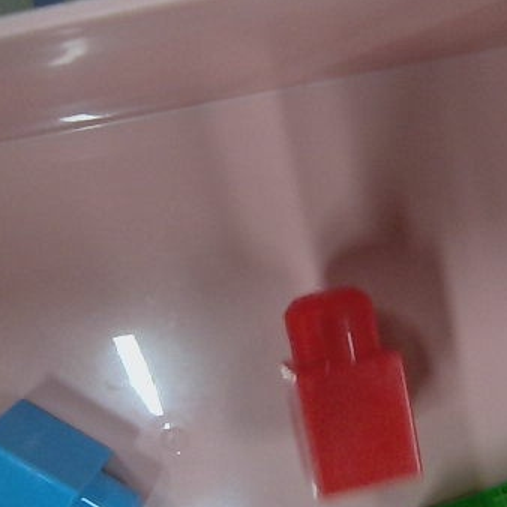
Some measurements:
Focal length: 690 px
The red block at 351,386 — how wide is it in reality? My estimate is 30 mm.
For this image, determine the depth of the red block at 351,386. Estimated at 193 mm.
